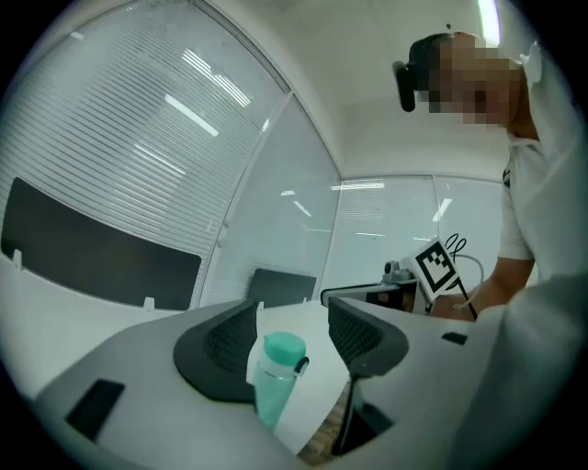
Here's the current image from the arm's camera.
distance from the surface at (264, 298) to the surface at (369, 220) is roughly 1360 millimetres
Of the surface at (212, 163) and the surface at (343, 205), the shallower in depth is the surface at (212, 163).
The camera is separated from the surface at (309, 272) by 1284 millimetres.
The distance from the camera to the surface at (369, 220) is 1465 millimetres.
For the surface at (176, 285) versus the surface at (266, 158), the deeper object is the surface at (266, 158).
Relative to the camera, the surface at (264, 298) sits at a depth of 799 millimetres.
